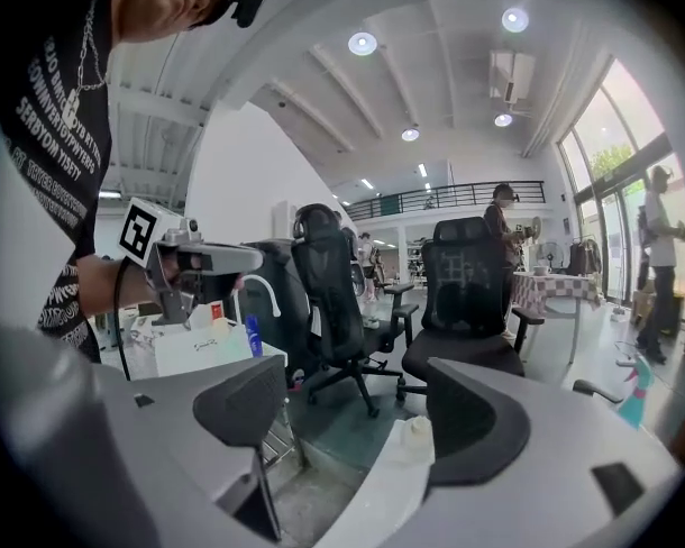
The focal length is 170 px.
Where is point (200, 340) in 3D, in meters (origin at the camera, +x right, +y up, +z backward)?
(-0.815, -0.377, -0.777)

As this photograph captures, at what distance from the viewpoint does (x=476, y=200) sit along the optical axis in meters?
4.55

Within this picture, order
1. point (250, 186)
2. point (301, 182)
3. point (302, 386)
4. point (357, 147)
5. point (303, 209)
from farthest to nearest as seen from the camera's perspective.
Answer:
1. point (357, 147)
2. point (301, 182)
3. point (250, 186)
4. point (302, 386)
5. point (303, 209)

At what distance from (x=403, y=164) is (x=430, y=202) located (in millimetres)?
1842

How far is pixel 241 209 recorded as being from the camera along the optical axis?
1.85 m

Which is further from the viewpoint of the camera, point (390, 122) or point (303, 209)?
point (390, 122)

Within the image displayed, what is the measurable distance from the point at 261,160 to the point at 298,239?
7.202 ft

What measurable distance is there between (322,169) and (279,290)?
747.5 cm

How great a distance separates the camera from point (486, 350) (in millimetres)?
590

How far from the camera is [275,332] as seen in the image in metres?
1.05

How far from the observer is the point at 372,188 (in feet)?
21.46

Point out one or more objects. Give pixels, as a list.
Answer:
- bottle (413, 438)

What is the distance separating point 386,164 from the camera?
19.188ft

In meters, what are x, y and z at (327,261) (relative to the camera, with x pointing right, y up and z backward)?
(-0.070, 0.060, -0.783)

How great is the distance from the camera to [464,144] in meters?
4.43

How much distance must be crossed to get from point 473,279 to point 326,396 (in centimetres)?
119.9

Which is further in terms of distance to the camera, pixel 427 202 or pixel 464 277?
pixel 427 202

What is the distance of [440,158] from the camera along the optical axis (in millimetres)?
5043
